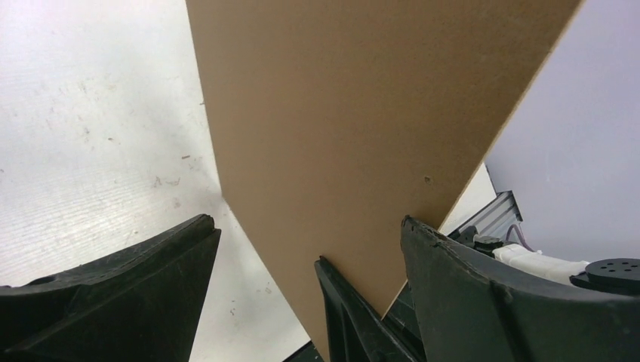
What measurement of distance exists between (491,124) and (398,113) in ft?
0.129

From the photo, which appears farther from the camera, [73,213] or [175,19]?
[175,19]

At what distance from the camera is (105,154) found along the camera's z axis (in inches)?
16.90

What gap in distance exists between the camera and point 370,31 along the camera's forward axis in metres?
0.133

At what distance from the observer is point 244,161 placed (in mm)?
326

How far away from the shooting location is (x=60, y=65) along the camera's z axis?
41.9 cm

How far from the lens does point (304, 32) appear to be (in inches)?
6.68

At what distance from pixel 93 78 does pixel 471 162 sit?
0.499 metres

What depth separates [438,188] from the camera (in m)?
0.135

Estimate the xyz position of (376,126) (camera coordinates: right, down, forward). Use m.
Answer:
(0.027, -0.027, 0.151)

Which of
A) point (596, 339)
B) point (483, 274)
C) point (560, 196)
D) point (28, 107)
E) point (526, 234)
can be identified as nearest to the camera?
point (596, 339)

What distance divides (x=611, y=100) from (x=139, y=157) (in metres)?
0.894

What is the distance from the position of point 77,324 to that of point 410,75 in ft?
0.411

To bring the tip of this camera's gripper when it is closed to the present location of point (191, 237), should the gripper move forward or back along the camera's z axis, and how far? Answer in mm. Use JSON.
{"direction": "back", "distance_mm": 31}

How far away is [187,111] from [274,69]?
334mm

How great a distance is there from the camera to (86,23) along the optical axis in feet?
1.450

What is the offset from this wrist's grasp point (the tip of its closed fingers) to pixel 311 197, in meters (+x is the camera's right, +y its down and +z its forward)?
(0.000, -0.008, 0.082)

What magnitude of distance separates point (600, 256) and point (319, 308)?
2.765 feet

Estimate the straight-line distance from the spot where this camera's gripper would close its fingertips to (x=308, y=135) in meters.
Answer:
0.072

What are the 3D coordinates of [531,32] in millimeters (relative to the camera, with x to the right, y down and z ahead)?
(59, -42, 89)

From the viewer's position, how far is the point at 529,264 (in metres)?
0.515

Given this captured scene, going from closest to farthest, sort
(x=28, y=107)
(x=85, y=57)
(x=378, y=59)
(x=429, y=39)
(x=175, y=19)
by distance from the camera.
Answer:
(x=429, y=39), (x=378, y=59), (x=28, y=107), (x=85, y=57), (x=175, y=19)

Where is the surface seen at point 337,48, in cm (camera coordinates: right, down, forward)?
(0.9, -6.4, 15.3)

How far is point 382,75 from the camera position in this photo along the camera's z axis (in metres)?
0.137

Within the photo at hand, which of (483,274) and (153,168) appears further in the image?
(153,168)

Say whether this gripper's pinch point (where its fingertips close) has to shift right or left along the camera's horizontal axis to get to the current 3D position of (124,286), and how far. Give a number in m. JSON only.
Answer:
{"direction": "left", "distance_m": 0.042}

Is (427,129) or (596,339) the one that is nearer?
(596,339)
